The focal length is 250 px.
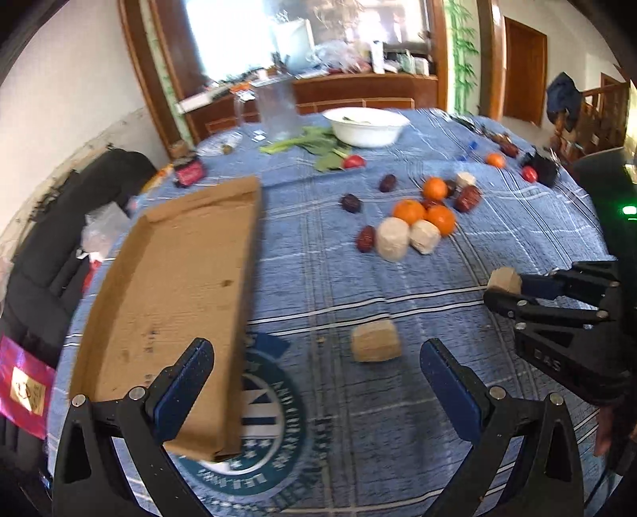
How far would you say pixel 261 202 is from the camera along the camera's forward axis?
291mm

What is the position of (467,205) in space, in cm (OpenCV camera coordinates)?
(17.5, -7.4, 24.1)

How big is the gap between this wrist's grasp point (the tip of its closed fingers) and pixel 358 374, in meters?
0.057

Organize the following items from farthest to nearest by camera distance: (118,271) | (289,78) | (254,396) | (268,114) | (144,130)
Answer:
(144,130)
(268,114)
(289,78)
(118,271)
(254,396)

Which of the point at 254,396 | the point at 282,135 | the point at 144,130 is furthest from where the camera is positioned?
the point at 144,130

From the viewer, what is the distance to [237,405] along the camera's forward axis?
143 mm

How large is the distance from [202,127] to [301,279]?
4.057 feet

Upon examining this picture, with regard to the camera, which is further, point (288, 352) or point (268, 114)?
point (268, 114)

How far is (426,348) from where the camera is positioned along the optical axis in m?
0.100

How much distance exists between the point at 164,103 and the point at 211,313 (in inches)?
59.68

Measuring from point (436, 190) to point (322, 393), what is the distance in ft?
0.801

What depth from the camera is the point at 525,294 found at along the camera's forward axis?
0.477ft

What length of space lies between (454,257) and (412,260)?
4.5cm

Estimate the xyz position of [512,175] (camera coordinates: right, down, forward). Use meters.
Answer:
(0.306, -0.144, 0.271)

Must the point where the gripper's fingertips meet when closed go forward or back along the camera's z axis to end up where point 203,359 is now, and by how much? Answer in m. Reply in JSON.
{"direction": "back", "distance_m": 0.037}

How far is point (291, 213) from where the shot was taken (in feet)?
0.948

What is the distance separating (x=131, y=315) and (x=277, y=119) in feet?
1.339

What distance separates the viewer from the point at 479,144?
36.5 centimetres

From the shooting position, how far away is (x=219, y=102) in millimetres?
873

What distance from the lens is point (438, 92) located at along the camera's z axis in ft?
2.305

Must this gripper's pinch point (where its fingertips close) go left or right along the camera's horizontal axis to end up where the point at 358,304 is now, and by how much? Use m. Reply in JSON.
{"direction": "right", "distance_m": 0.034}

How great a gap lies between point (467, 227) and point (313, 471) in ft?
0.894

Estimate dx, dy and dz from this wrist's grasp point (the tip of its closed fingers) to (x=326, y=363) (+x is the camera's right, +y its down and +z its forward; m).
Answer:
(0.007, 0.035, 0.038)

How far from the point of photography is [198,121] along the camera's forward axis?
99.3 centimetres

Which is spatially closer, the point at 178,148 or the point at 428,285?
the point at 428,285

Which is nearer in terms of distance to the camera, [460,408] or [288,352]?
[460,408]

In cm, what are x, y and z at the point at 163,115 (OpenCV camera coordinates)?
(-90.9, -90.2, 102.0)
